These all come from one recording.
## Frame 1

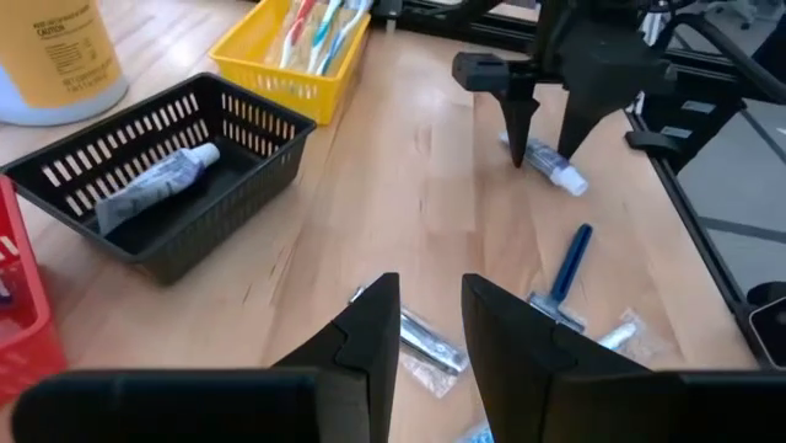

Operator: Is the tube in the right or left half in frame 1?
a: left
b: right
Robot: b: right
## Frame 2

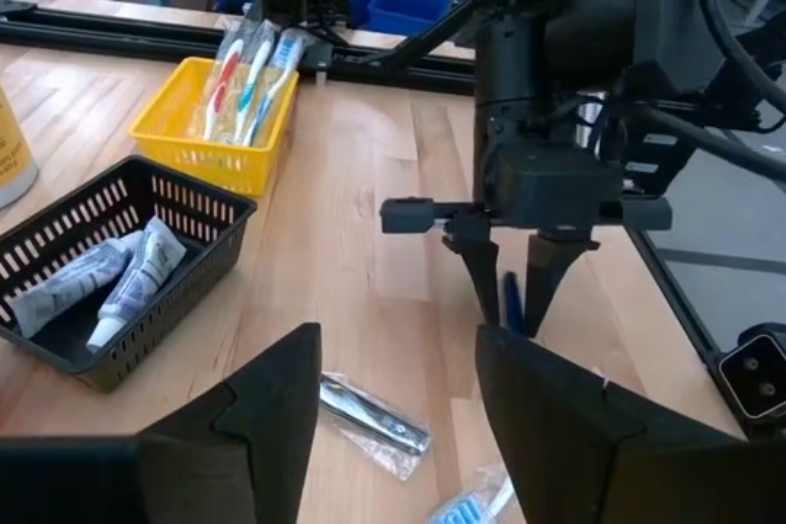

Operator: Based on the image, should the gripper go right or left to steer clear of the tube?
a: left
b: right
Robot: b: right
